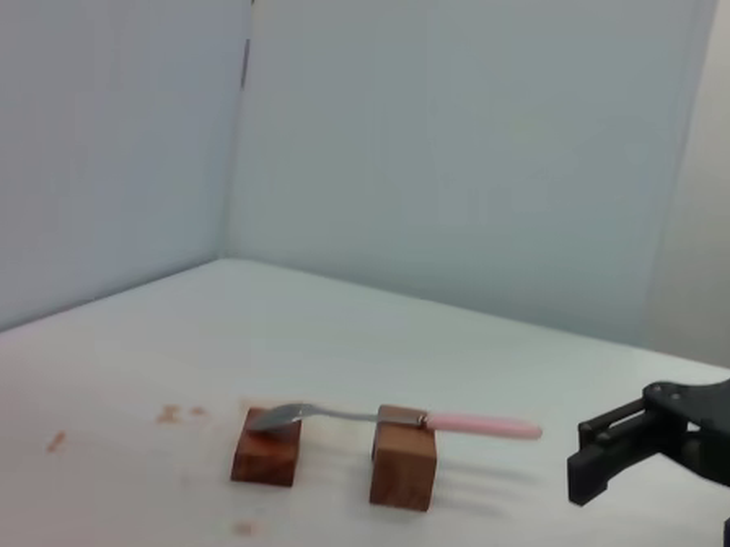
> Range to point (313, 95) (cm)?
The z-distance from the camera to point (313, 95) is 91.3 cm.
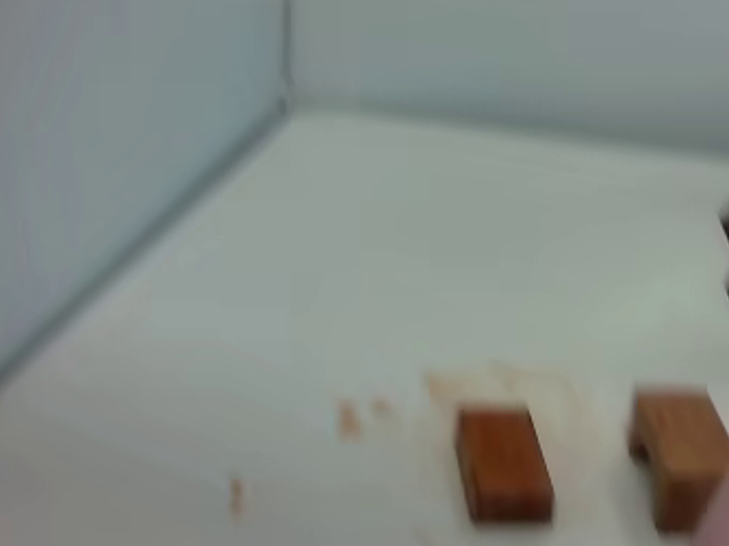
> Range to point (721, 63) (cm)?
The z-distance from the camera to point (721, 63) is 86.6 cm.
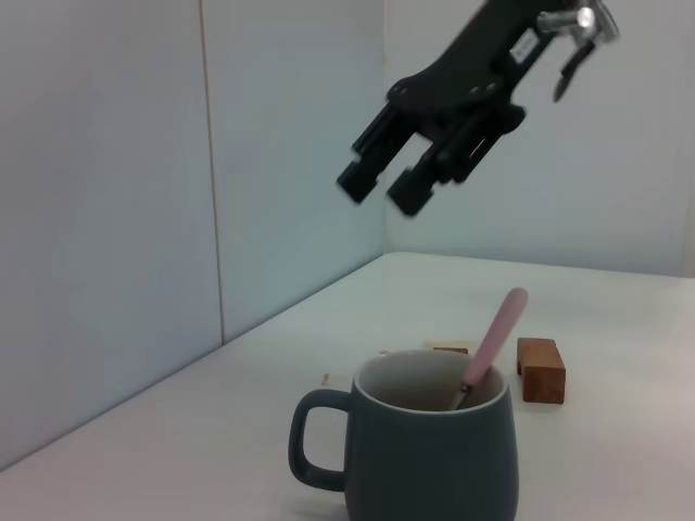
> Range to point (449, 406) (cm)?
The z-distance from the camera to point (449, 406) is 37.8 cm.
